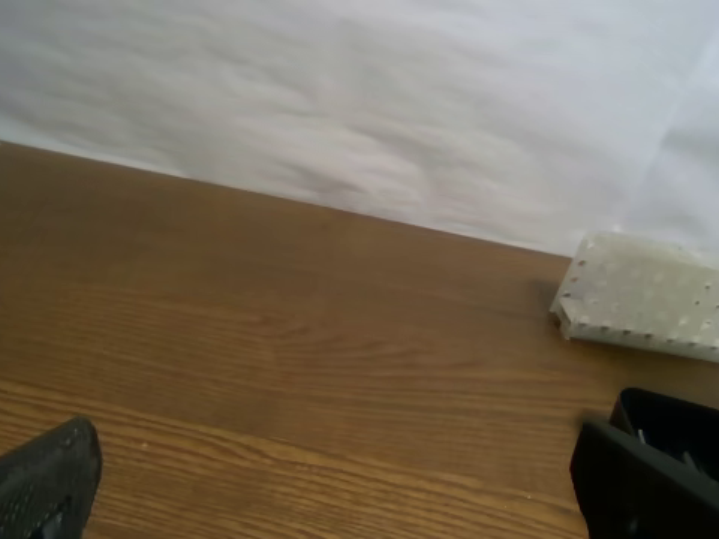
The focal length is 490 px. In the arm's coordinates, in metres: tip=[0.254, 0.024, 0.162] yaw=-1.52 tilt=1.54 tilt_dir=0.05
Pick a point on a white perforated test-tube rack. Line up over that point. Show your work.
White perforated test-tube rack: at (647, 298)
Where the gripper would land: below the picture
Gap right in the picture ≈ 0.290 m
Gap up in the picture ≈ 0.325 m
Picture right, in the arm's axes = (cos(yaw), sin(yaw)) = (cos(-1.52), sin(-1.52)) = (0.051, -0.999)
Picture up, in the arm's axes = (-sin(yaw), cos(yaw)) = (0.999, 0.051)
Move = gap right × picture right + gap up × picture up = 0.290 × (0.051, -0.999) + 0.325 × (0.999, 0.051) = (0.339, -0.273) m
New position = tip + move = (0.254, 0.024) + (0.339, -0.273) = (0.593, -0.249) m
Length of the move = √(0.339² + (-0.273)²) = 0.435 m
Already lined up (within 0.02 m)? 0.435 ≥ 0.02, so no
